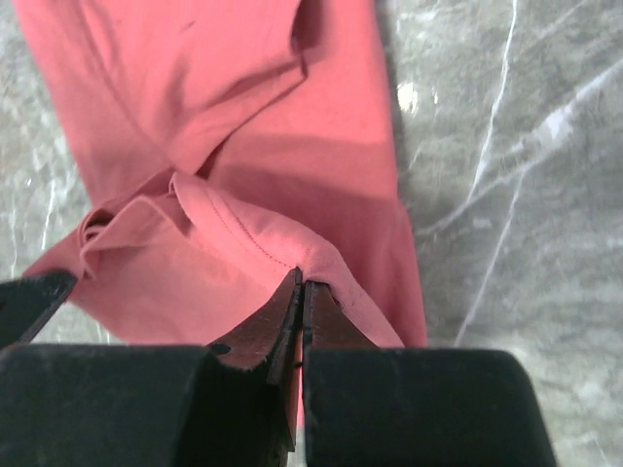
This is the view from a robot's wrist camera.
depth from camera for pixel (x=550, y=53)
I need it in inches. 6.5 in.
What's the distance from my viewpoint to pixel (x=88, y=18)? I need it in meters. 0.232 m.
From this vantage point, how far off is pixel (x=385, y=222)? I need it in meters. 0.204 m.
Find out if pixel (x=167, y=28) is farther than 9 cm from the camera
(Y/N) Y.
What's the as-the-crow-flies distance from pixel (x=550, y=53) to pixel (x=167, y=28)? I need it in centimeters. 19.5 cm.
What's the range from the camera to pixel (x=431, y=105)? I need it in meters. 0.189 m.
